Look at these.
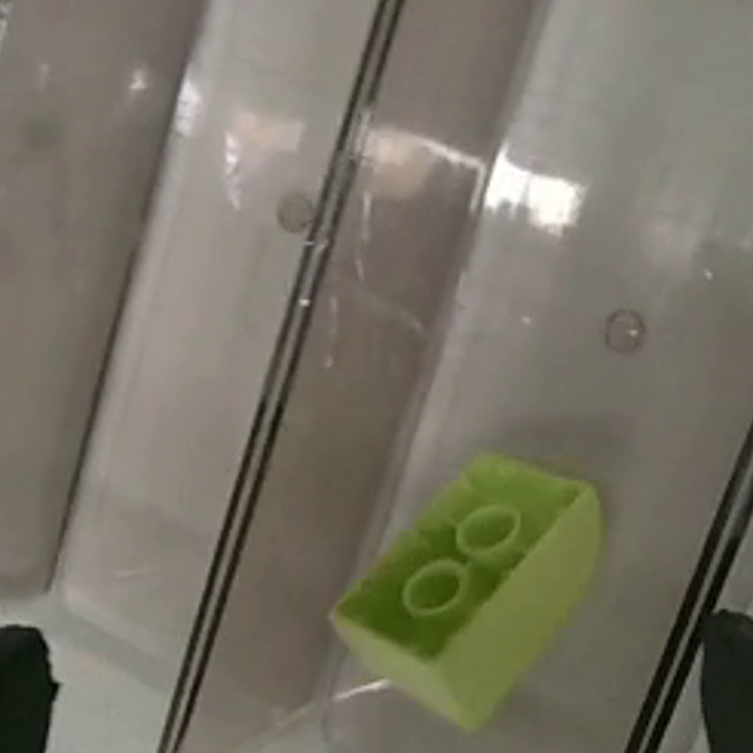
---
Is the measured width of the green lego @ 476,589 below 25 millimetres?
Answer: No
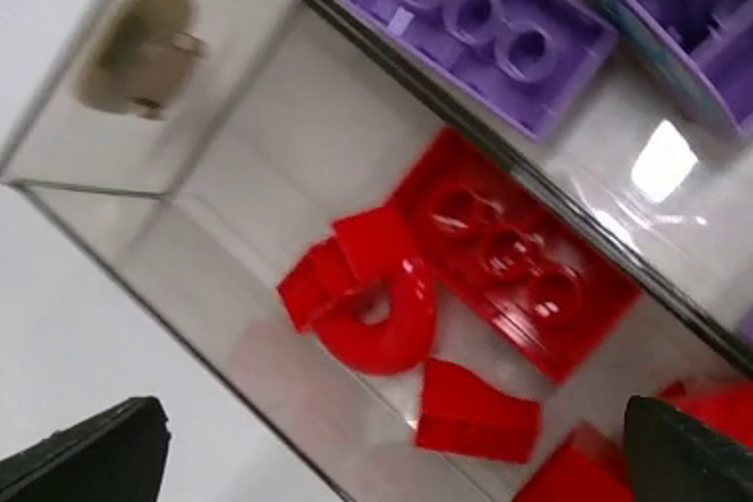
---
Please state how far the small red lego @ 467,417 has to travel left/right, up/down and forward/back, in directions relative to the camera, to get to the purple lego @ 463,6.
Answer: 2 millimetres to the left; 101 millimetres up; 13 millimetres back
